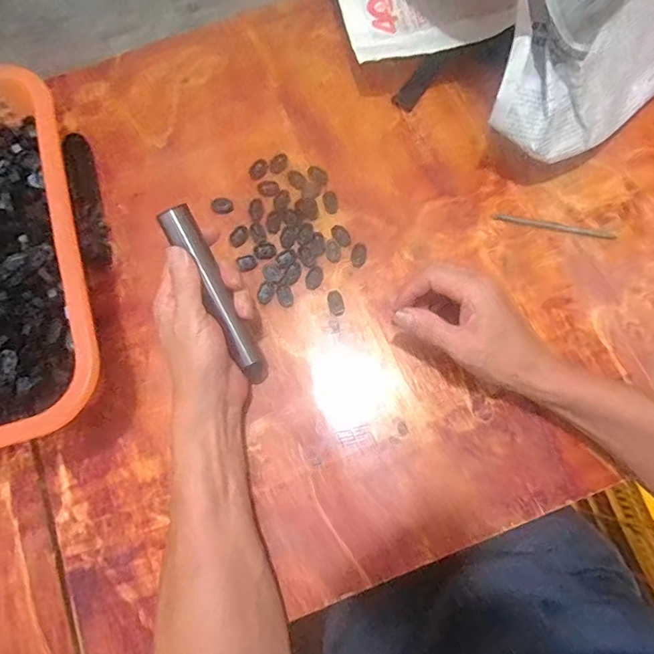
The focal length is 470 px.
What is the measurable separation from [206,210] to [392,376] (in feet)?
0.795

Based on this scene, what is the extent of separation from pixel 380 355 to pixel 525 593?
10.29 inches

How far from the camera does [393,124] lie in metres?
0.492

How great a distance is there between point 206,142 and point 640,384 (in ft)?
1.556

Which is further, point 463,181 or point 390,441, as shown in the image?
point 463,181

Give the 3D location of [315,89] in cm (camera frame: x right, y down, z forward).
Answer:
(-1.3, -25.4, 50.4)

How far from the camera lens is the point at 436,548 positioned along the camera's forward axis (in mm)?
374

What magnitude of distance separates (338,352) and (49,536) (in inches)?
11.05

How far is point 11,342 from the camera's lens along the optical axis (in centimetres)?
37.7

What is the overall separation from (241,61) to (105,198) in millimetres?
213

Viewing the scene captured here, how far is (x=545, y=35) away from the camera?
0.380 meters

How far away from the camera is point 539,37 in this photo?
0.383 m

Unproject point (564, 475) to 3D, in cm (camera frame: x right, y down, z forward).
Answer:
(19.7, 12.2, 39.0)

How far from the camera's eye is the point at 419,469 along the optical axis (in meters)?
0.394

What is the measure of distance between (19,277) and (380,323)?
31.8 cm

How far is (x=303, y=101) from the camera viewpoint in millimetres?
500

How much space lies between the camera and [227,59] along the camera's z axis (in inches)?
20.43

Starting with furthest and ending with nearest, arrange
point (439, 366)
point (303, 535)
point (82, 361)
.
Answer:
point (439, 366) > point (303, 535) > point (82, 361)

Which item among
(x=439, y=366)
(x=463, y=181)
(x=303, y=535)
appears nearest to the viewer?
(x=303, y=535)

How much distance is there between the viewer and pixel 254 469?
15.54 inches

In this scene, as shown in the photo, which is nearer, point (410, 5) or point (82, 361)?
point (82, 361)

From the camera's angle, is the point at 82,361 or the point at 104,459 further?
the point at 104,459

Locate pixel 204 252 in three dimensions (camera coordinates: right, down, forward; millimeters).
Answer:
(-97, -59, 375)
